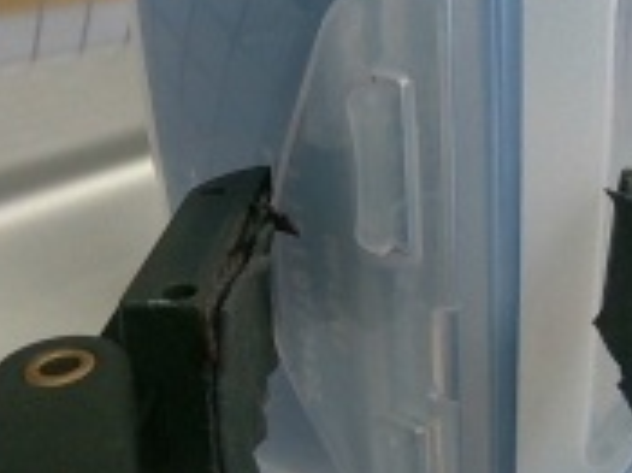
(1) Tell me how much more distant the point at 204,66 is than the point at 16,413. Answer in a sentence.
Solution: My estimate is 7.1 cm.
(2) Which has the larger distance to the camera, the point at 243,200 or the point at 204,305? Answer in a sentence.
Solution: The more distant is the point at 243,200.
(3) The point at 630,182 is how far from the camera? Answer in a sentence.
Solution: I'd say 10.4 cm.
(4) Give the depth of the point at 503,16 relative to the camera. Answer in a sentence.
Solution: That's 8.5 cm.
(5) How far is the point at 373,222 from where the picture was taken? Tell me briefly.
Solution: 9.9 cm, roughly.
